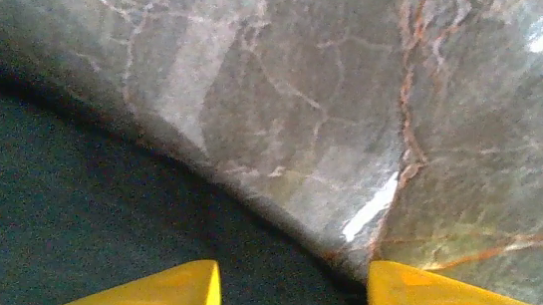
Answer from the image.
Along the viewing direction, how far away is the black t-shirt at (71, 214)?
~3.2in.
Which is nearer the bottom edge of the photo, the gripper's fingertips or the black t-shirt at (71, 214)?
The gripper's fingertips.
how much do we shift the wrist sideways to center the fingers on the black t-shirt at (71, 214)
1.9in to the left.
